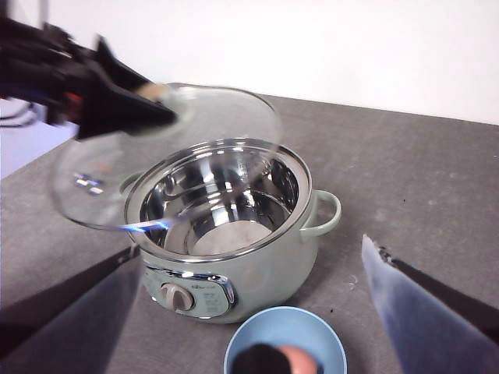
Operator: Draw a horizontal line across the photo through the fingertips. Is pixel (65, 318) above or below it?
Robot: Below
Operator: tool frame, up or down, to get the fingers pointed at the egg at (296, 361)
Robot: Down
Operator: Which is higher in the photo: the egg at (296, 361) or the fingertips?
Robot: The fingertips
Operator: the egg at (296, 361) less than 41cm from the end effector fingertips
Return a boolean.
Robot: True
